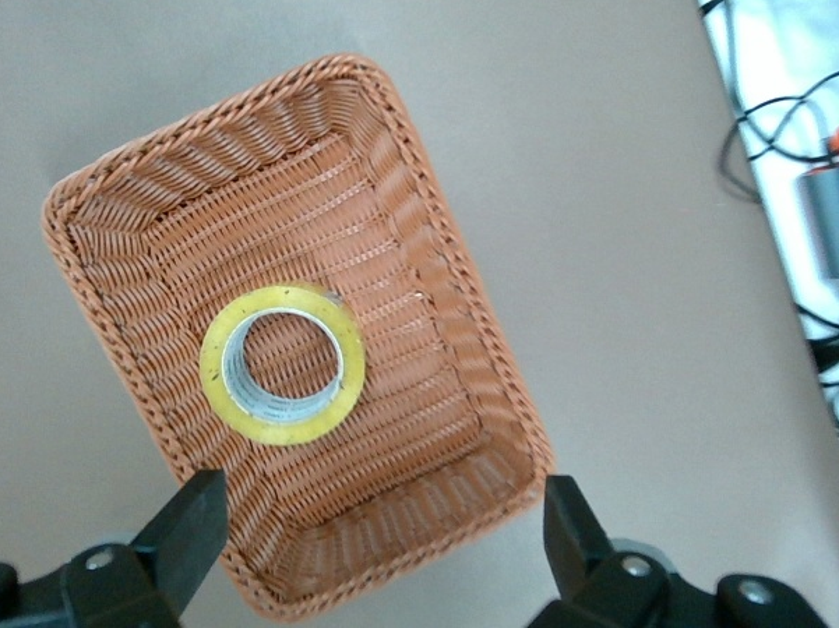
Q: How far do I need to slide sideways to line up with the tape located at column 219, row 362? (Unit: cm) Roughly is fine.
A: left by 13 centimetres
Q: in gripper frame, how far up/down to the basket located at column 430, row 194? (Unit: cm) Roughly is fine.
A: up by 11 centimetres
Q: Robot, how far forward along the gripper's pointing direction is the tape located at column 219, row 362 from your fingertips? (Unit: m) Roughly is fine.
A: ~0.21 metres
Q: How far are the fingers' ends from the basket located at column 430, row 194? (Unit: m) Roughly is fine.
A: ~0.24 metres
